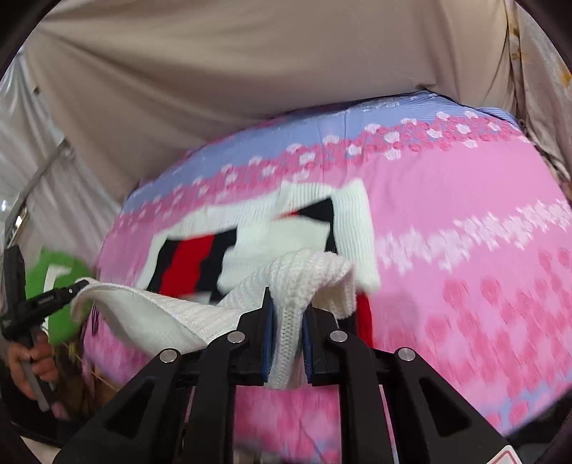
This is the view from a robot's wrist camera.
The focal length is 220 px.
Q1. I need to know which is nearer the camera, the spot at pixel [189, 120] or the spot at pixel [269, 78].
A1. spot at pixel [269, 78]

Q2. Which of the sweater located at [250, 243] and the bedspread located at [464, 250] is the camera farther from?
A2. sweater

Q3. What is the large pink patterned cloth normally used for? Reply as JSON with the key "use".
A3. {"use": "covering a bed"}

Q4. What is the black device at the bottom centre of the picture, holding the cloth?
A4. A two-fingered gripper

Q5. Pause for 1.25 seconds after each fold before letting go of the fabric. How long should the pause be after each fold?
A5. The pause should be 1.25 seconds.

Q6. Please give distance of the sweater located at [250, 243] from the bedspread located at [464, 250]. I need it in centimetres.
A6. 33.0

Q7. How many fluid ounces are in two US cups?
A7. 16 fluid ounces

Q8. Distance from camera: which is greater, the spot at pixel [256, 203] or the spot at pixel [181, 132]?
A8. spot at pixel [181, 132]

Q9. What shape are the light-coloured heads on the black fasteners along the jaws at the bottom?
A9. They are round.

